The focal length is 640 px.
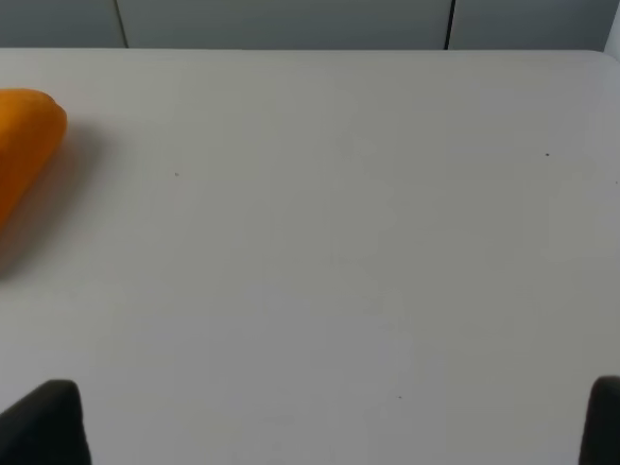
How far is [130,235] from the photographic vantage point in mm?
496

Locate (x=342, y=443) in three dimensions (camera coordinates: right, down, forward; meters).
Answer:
(0.019, 0.124, 0.381)

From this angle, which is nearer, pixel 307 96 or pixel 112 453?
pixel 112 453

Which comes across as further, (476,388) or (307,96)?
(307,96)

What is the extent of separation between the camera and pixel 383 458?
374 mm

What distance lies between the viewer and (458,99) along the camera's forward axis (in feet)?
2.009

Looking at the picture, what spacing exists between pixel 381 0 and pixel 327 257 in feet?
1.277

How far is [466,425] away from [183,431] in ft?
0.554

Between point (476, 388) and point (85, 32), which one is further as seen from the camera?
point (85, 32)

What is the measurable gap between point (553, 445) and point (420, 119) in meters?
0.315

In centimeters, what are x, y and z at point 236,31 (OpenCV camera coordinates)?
(-8.8, -23.9, 77.4)

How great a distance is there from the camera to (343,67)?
0.652 metres

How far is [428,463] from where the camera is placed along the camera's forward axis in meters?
0.371

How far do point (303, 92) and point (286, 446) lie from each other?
355 millimetres

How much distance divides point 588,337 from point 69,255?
0.369 meters

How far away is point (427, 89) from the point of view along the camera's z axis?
62.4 cm

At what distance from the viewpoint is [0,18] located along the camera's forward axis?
2.565 feet

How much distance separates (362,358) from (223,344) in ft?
0.302

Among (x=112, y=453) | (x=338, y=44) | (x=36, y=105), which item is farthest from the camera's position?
(x=338, y=44)

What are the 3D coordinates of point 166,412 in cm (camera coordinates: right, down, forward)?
(-8.8, 11.0, 39.7)

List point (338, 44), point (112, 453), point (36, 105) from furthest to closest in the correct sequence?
point (338, 44) → point (36, 105) → point (112, 453)

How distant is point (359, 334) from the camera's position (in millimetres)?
432

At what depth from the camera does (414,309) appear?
17.53 inches
